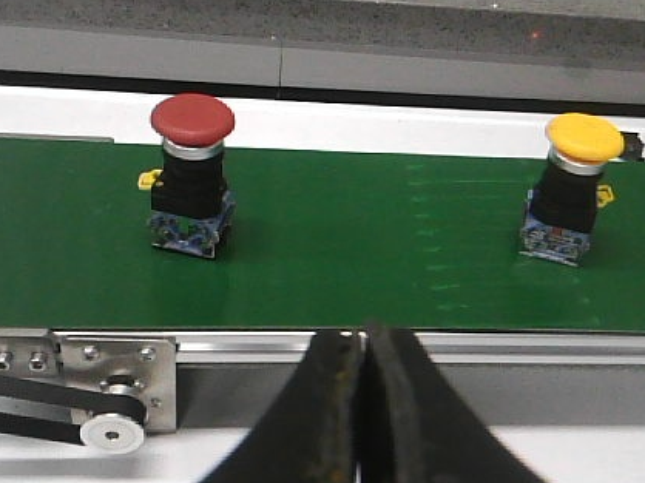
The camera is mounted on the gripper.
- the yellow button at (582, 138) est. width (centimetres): 4
